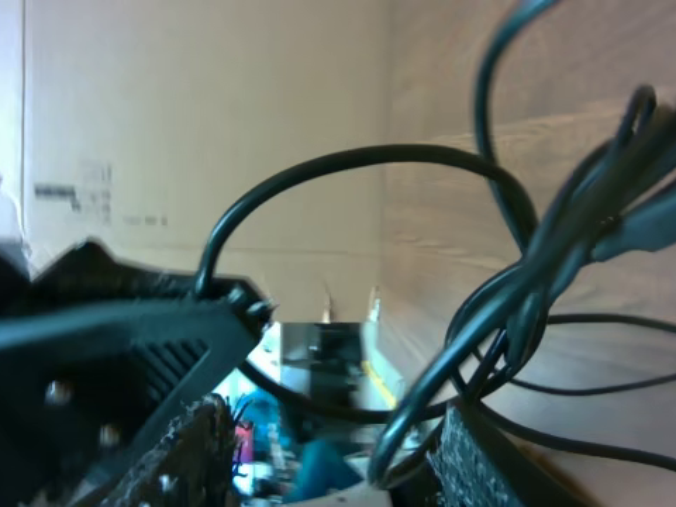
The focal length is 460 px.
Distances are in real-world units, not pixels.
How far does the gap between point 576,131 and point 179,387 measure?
0.42 m

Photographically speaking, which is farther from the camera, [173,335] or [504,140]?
[504,140]

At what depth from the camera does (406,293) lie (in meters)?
0.84

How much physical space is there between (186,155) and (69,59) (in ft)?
0.83

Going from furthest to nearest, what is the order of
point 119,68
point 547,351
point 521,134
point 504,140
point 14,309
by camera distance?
point 119,68 > point 504,140 > point 521,134 > point 547,351 > point 14,309

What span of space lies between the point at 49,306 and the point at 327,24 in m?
0.90

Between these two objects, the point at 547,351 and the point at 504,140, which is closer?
the point at 547,351

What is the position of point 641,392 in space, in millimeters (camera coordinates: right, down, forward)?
(239, 109, 354)

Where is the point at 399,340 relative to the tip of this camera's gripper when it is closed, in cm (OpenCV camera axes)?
(11.6, 13.1, 77.7)

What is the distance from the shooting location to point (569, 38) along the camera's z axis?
1.410ft

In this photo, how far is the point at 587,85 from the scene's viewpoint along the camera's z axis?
40.8 cm

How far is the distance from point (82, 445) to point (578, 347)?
0.41 metres

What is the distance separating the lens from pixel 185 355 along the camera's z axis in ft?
0.43

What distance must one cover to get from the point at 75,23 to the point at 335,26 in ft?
1.56

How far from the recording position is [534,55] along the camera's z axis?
1.577 ft

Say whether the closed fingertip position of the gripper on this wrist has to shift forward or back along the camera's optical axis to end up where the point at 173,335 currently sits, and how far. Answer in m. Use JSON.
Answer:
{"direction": "forward", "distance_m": 0.031}

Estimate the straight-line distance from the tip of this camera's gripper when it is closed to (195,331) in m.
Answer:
0.05

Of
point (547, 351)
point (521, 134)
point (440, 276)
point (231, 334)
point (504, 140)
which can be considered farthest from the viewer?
point (440, 276)

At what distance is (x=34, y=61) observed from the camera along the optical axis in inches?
31.39

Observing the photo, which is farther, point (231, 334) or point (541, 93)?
point (541, 93)

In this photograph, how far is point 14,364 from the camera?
0.417ft

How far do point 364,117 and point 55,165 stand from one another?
596 mm

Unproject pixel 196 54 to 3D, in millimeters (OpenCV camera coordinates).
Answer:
(-267, -377, 861)

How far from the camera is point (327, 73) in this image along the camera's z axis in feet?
3.04

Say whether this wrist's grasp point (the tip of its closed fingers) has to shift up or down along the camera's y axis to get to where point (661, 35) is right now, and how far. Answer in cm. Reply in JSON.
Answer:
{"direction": "up", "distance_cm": 19.9}

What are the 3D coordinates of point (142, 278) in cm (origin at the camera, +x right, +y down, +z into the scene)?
(-6.1, 0.8, 14.4)

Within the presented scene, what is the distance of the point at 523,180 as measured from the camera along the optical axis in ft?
1.65
